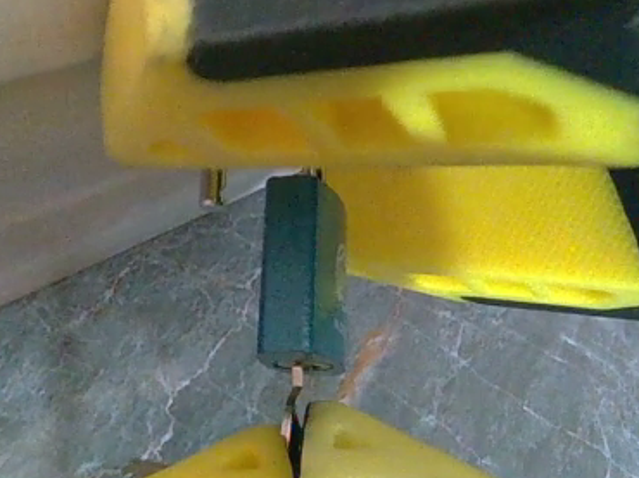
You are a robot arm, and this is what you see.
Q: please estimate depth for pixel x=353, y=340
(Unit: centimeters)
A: 16.2
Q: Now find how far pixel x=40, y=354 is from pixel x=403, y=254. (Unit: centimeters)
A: 7.6
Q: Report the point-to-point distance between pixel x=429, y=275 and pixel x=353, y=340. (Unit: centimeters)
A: 5.5
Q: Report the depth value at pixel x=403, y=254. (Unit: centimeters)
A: 11.3
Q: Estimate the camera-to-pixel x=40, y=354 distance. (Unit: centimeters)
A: 13.6
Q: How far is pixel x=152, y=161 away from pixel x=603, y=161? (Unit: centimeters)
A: 4.3
